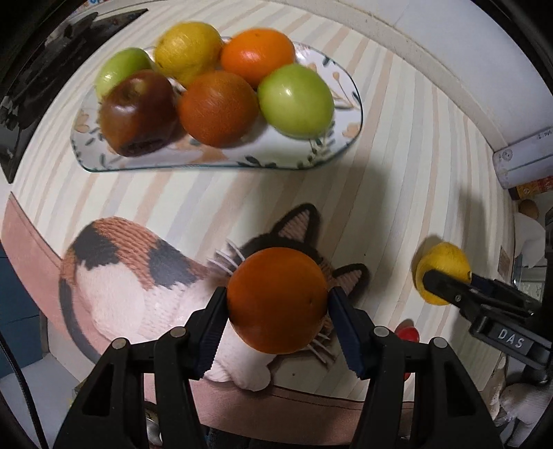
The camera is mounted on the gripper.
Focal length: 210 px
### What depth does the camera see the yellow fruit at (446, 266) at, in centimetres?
The yellow fruit at (446, 266) sits about 13.0 cm away.

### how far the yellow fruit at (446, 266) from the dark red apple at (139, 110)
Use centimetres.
They're about 25.2 cm apart.

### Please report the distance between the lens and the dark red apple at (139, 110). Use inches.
It's roughly 3.9 in from the lens.

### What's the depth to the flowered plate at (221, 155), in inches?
Its depth is about 5.9 in.

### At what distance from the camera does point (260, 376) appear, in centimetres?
Close to 14.8 cm.

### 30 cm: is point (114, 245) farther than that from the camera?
no

